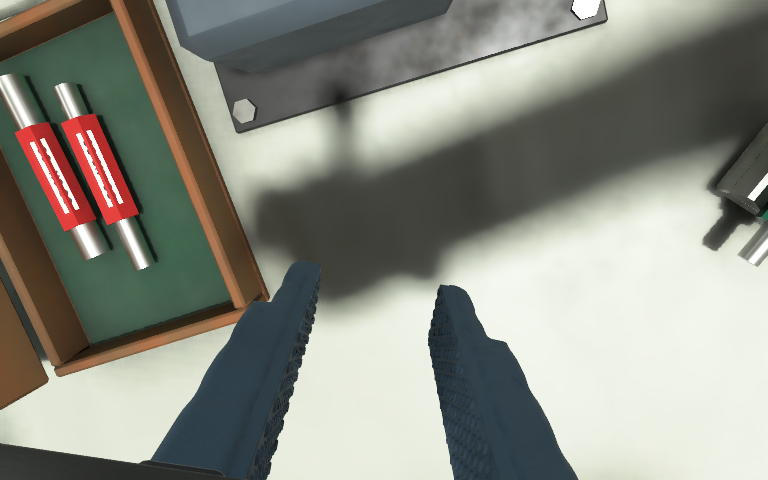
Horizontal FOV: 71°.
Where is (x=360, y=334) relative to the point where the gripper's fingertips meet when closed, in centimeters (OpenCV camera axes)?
(-1.3, 4.3, 17.5)

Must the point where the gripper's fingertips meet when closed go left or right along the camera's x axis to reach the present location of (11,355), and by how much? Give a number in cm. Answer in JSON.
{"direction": "left", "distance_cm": 23.7}

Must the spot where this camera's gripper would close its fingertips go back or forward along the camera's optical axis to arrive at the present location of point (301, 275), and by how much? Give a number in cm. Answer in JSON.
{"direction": "back", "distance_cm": 2.2}

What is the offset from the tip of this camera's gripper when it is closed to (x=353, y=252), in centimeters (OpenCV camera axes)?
(-1.8, -1.5, 16.4)

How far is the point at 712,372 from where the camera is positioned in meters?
0.36

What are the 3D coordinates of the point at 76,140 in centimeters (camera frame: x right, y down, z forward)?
(-19.7, -6.4, 34.8)

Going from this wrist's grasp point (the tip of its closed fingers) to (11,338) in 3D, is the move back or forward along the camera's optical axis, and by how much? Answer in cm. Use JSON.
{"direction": "forward", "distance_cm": 14.6}

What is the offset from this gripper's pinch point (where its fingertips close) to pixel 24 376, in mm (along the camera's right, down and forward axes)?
(-232, 65, 147)

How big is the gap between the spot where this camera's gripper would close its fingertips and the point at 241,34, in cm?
14.6

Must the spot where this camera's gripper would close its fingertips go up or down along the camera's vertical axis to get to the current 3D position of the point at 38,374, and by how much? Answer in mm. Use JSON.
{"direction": "down", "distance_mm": 66}

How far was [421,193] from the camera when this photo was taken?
35.6 centimetres

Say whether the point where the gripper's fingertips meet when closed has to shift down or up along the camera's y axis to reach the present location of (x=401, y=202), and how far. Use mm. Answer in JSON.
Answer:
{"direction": "up", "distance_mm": 49}

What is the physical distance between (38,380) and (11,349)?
0.03 metres

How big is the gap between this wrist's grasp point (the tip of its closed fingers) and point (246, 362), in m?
0.09

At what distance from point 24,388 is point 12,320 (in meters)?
0.04

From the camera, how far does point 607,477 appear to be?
0.38 metres

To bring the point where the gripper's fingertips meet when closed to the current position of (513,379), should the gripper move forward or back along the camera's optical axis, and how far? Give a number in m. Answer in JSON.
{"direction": "back", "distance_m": 0.068}

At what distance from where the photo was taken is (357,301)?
37.7 cm

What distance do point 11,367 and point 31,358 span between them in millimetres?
14

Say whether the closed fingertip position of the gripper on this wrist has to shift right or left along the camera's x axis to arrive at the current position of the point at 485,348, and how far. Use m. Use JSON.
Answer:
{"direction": "right", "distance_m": 0.032}
